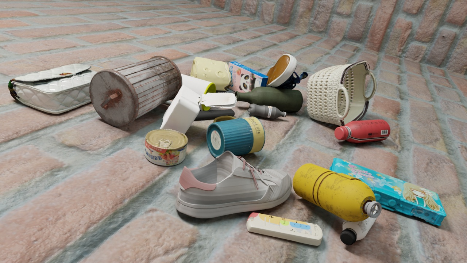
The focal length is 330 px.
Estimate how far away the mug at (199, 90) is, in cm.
93.2
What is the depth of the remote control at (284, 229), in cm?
55.5
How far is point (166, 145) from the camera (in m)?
0.67
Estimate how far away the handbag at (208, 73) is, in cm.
109.0
